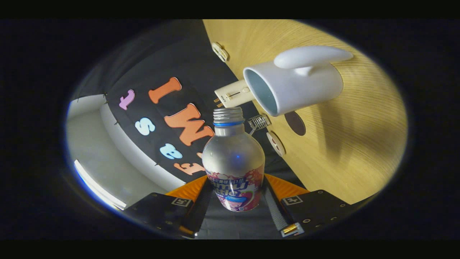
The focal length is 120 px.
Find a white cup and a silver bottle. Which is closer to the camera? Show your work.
White cup: at (293, 82), depth ≈ 7.3 cm
Silver bottle: at (234, 155), depth ≈ 9.6 cm
Depths: 7.3 < 9.6
Answer: white cup
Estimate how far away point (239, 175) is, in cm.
9.8
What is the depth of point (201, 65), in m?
0.68
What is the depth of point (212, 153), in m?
0.10
